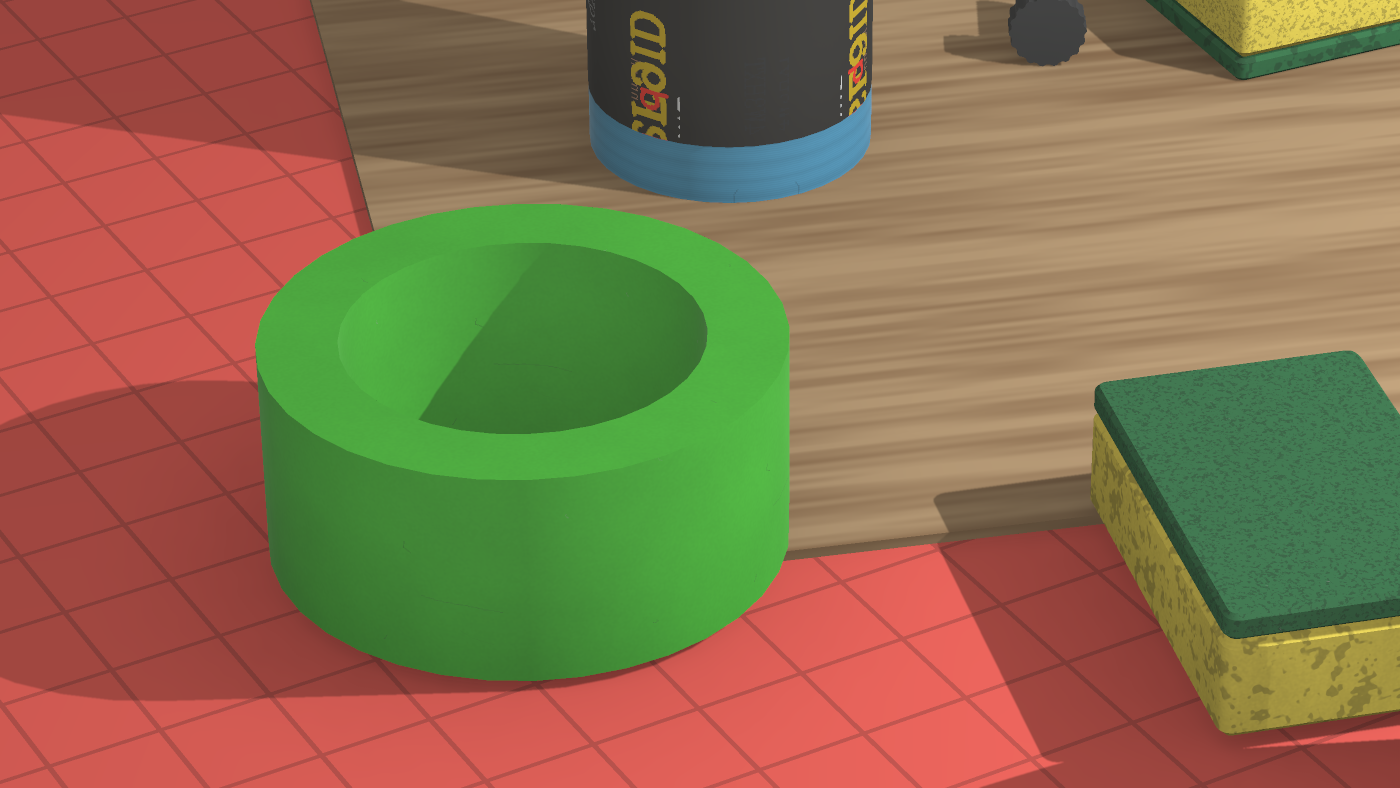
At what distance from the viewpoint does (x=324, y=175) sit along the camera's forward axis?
3.700ft

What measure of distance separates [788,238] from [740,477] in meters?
0.158

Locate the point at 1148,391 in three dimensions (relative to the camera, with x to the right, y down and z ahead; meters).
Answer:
(0.093, -0.001, 0.980)

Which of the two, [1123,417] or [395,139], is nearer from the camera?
[1123,417]

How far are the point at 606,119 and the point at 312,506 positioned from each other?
200 millimetres

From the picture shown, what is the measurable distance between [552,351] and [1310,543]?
17.7cm

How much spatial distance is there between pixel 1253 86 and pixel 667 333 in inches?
8.88

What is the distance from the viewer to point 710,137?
1101 millimetres

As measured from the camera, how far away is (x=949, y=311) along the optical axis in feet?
3.500

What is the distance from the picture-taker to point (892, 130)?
1.139 m

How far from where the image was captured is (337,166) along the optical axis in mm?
1132

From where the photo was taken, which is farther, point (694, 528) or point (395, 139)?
point (395, 139)

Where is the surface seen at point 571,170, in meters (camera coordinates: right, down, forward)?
(-0.031, -0.053, 1.124)

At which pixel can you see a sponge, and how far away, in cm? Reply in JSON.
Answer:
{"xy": [1262, 531], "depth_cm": 93.5}

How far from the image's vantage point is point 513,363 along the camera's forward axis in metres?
1.014

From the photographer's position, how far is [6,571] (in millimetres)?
985

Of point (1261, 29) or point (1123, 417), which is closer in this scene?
point (1123, 417)

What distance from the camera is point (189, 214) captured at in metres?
1.112
